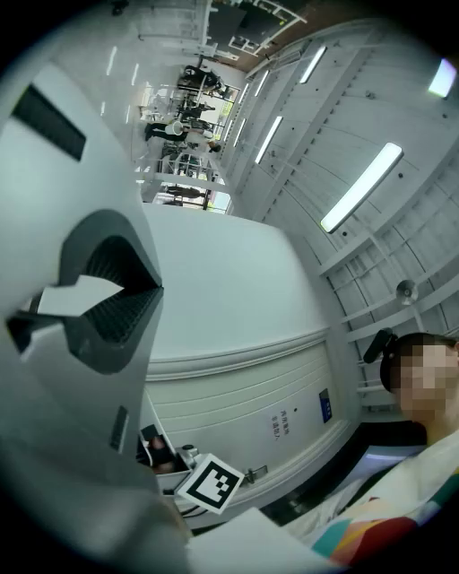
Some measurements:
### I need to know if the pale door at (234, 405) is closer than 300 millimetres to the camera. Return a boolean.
False

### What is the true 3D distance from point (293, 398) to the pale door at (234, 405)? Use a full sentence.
Measured in 3D, the distance from point (293, 398) to the pale door at (234, 405) is 449 millimetres.

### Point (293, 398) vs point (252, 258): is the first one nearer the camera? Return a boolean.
True

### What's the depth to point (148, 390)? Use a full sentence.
Point (148, 390) lies at roughly 520 millimetres from the camera.

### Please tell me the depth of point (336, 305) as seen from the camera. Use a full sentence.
In camera coordinates, point (336, 305) has a depth of 1432 millimetres.

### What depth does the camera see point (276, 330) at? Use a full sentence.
The scene depth at point (276, 330) is 940 millimetres.

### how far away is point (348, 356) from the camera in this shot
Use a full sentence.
From the lens, point (348, 356) is about 1099 millimetres away.

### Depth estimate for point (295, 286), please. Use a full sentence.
From the lens, point (295, 286) is about 1277 millimetres away.

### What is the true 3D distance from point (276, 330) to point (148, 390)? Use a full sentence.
In the real scene, point (276, 330) and point (148, 390) are separated by 882 millimetres, point to point.

